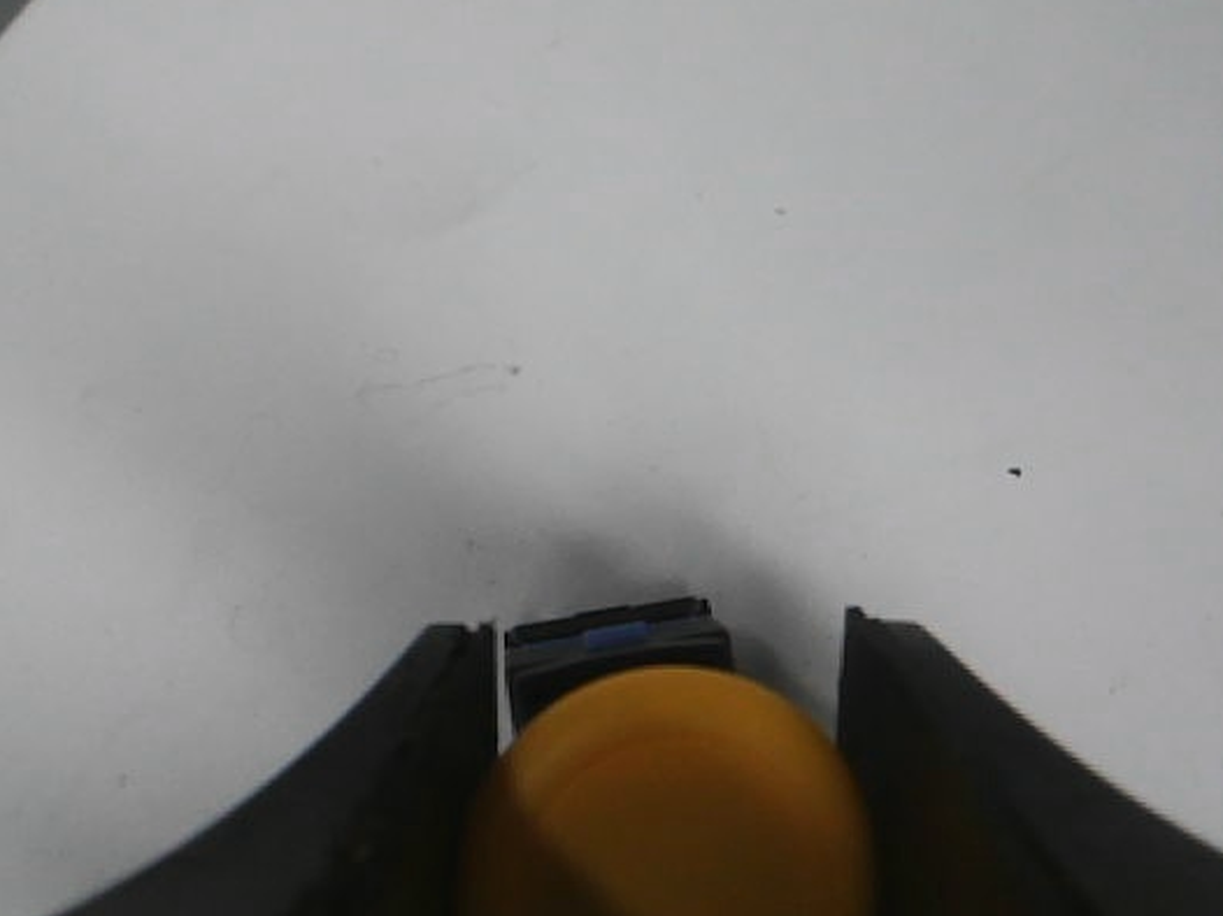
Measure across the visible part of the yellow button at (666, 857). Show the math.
True span ≈ 3.7 cm
Edge pixels: (463, 857), (870, 857)
Span in pixels = 870 - 463 = 407 px
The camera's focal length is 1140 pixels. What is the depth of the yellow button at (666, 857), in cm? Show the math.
Distance from the camera = focal length · true span / span in pixels = 1140 · 3.7 / 407 = 10.4 cm
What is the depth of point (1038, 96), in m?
0.190
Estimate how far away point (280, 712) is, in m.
0.172
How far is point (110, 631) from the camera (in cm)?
16.9
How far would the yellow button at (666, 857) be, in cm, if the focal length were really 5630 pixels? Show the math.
Distance from the camera = focal length · true span / span in pixels = 5630 · 3.7 / 407 = 51.2 cm
